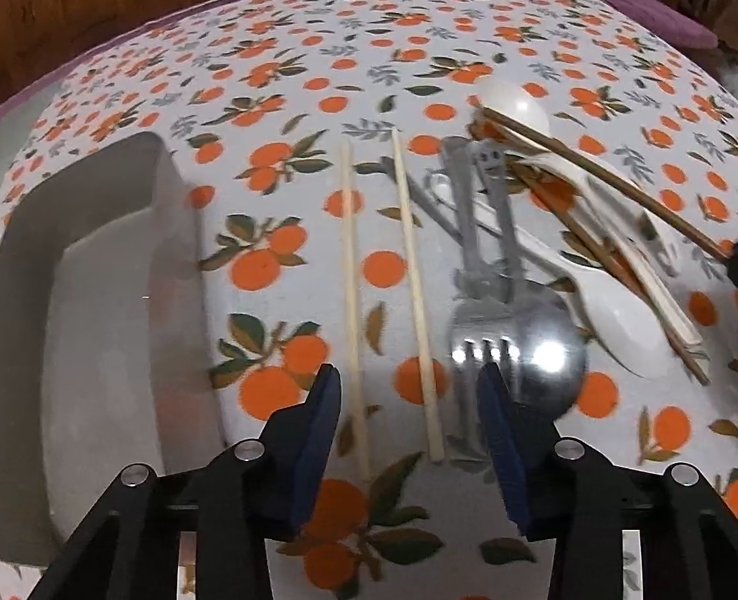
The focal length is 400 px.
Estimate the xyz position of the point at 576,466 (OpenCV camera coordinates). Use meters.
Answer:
(0.040, 0.034, 0.067)

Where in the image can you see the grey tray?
(53, 319)

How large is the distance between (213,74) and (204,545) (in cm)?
39.0

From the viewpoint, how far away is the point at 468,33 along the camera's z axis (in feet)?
1.068

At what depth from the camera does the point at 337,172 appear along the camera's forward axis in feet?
0.744

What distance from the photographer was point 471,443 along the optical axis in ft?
0.478

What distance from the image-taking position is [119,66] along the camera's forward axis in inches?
15.34

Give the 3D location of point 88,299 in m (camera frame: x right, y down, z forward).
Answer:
(-0.168, 0.002, 0.195)

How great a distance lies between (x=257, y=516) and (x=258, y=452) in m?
0.016

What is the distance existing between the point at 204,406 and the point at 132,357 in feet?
0.199

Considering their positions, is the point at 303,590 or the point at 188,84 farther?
the point at 188,84

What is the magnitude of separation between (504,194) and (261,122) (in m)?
0.180

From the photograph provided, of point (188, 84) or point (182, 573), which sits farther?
point (188, 84)

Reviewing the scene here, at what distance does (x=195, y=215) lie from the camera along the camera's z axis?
215 mm

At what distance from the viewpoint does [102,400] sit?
16.5 centimetres

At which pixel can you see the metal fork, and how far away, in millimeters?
(476, 346), 149 millimeters

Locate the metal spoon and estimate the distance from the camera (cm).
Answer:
[547, 351], 14.4 cm

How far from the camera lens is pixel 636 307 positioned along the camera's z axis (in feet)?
0.487

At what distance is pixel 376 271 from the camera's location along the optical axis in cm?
19.0

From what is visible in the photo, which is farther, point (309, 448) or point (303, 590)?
point (303, 590)
